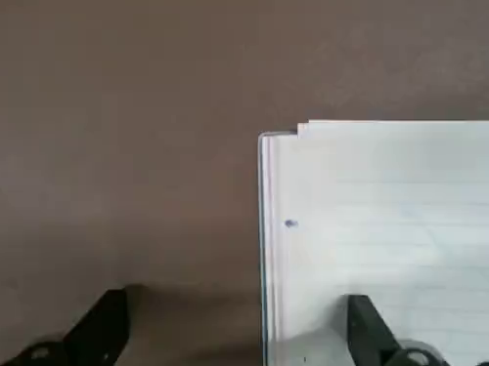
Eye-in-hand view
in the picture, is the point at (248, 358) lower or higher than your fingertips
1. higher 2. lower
2.
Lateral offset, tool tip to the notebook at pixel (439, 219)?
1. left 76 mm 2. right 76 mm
2.
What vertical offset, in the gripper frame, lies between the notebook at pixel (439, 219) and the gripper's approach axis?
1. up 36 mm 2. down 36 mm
1.
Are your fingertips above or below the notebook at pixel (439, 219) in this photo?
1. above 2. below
2.
